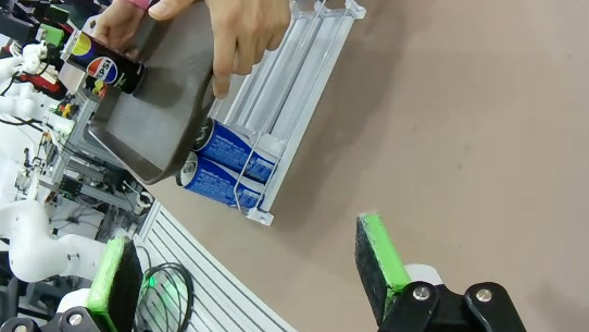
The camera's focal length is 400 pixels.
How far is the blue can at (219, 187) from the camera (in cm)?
57.0
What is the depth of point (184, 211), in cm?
75.7
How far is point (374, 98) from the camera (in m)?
0.538
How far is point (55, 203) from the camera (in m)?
3.022
